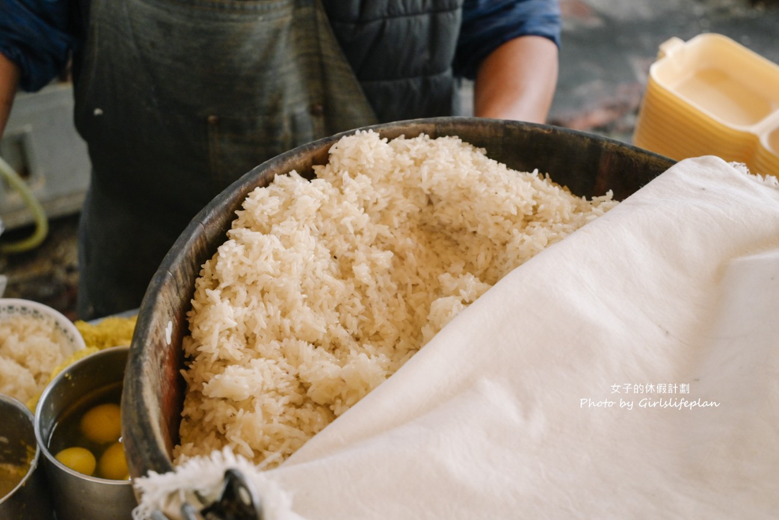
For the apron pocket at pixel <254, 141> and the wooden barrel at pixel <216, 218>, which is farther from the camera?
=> The apron pocket.
